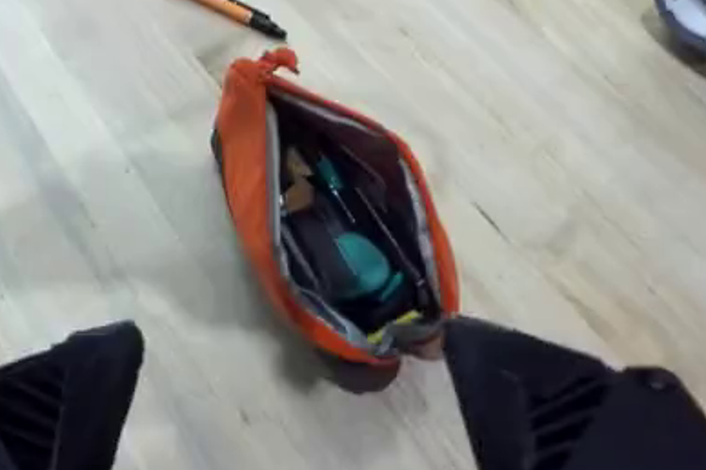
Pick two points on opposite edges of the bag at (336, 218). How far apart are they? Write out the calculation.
Real size: about 21.0 cm
Edge pixels: (272, 51), (392, 365)
Apparent size = sqrt((392 - 272)^2 + (365 - 51)^2) = 336 px
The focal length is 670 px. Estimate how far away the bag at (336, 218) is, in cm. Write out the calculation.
Depth = focal length * real size / apparent size = 670 * 21.0 / 336 = 41.9 cm
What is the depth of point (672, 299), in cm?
42.0
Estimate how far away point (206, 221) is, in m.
0.475
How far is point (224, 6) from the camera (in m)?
0.543
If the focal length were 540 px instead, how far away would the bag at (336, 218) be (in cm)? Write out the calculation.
Depth = focal length * real size / apparent size = 540 * 21.0 / 336 = 33.8 cm
